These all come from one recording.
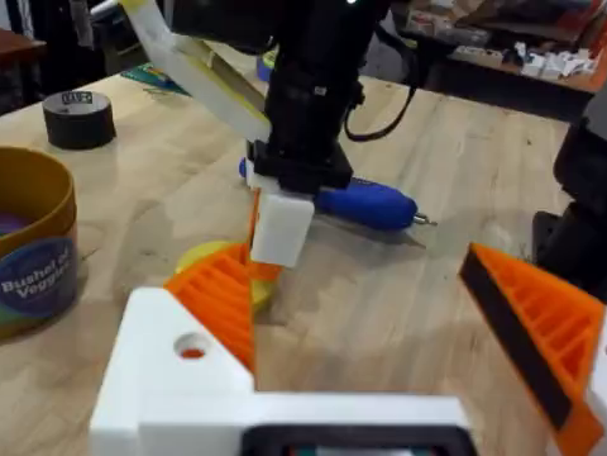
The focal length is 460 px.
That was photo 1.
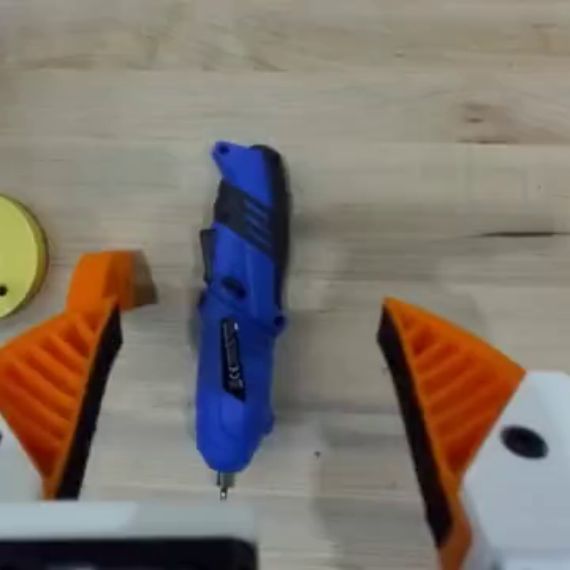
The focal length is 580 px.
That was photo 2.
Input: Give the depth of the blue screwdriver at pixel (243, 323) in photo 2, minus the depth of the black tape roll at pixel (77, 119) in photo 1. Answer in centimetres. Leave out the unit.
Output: -22.2
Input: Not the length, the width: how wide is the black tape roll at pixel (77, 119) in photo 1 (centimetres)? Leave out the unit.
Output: 8.2
